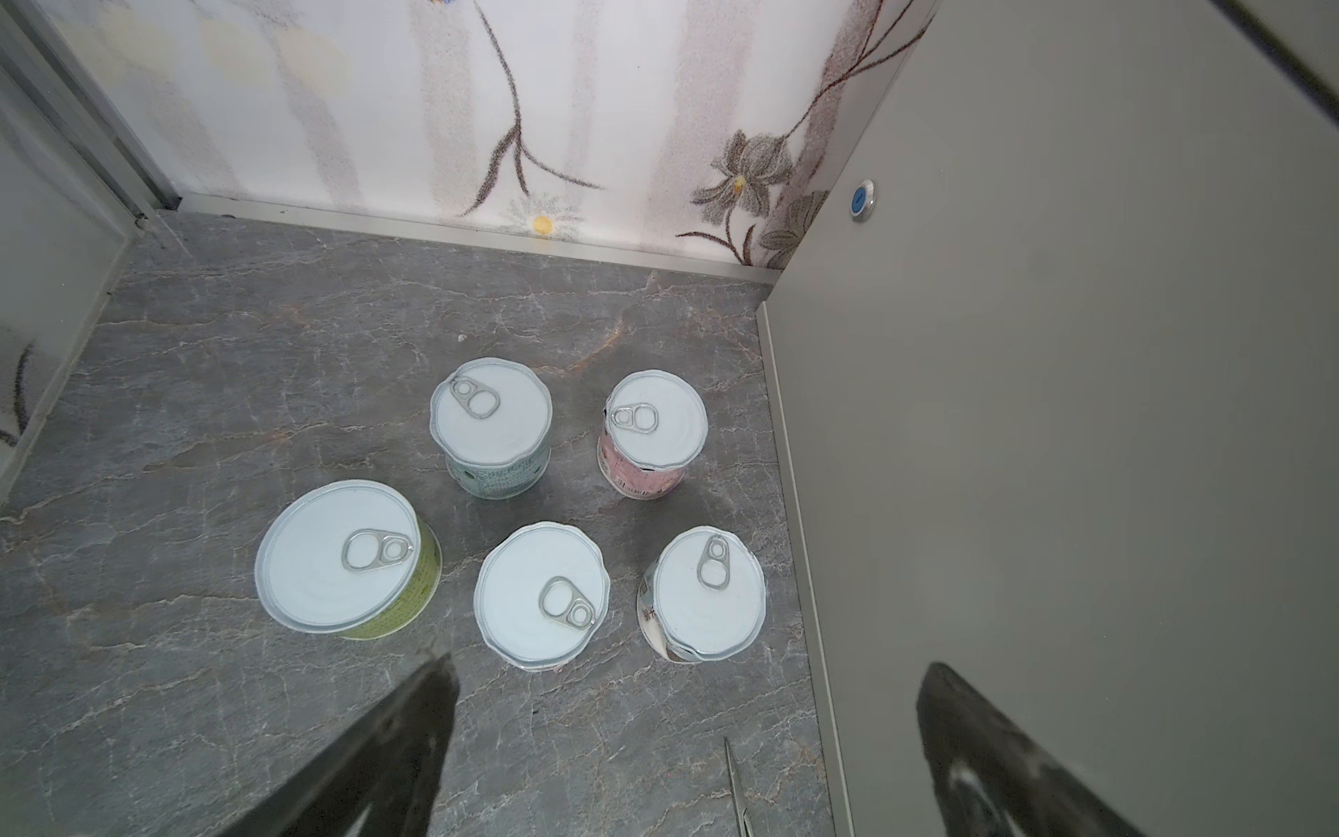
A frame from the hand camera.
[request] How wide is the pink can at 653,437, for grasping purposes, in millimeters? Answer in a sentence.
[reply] Side to side, the width of the pink can at 653,437 is about 70 millimetres.
